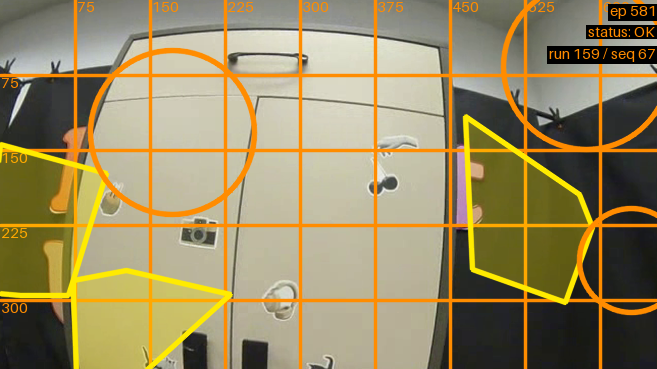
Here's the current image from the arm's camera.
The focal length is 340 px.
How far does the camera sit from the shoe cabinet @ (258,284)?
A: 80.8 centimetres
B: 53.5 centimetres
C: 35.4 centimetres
C
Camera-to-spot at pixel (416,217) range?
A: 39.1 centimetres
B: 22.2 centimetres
A
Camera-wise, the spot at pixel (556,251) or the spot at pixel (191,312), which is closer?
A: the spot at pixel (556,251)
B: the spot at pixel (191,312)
B
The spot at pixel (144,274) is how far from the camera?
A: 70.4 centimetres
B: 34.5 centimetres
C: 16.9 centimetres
B
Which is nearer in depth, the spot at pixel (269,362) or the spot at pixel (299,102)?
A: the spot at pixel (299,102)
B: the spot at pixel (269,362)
B
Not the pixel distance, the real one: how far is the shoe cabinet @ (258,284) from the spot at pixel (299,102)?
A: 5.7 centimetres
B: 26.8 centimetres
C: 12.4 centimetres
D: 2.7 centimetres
B
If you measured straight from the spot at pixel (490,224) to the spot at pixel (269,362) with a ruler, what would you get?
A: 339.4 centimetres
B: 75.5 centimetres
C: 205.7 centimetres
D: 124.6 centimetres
B
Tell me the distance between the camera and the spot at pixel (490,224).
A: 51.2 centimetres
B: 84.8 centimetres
B
